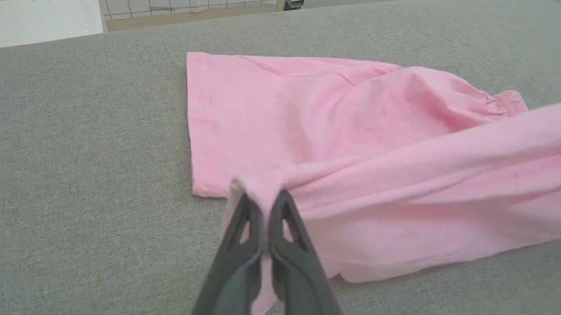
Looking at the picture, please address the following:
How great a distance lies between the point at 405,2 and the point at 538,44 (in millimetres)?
184

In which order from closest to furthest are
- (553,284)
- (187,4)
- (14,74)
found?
(553,284)
(14,74)
(187,4)

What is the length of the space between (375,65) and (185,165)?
0.214 meters

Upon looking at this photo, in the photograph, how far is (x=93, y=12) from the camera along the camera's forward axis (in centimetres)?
70.0

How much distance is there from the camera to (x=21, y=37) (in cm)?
62.7

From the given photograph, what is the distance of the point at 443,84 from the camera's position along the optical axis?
1.071 feet

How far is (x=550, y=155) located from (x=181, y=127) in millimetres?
252

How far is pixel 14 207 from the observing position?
218mm

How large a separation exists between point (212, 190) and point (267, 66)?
144 mm

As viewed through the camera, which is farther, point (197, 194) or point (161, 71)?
point (161, 71)

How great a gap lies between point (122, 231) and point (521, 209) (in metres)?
0.252

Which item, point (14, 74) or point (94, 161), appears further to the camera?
point (14, 74)

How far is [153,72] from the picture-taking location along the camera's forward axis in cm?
31.9

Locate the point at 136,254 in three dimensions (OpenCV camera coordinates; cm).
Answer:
(-9.7, 6.5, 21.6)

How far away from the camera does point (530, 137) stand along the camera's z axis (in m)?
0.178

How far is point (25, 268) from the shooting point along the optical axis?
0.198m

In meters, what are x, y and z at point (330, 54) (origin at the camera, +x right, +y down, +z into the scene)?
(0.053, -0.112, 0.376)

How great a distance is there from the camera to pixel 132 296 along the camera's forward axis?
0.661ft

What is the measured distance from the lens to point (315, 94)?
31.1cm

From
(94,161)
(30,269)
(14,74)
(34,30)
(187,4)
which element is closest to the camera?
(30,269)

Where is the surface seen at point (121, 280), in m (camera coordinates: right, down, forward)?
(-0.103, 0.079, 0.205)

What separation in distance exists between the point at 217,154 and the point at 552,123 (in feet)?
0.684

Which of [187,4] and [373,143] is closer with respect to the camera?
[373,143]
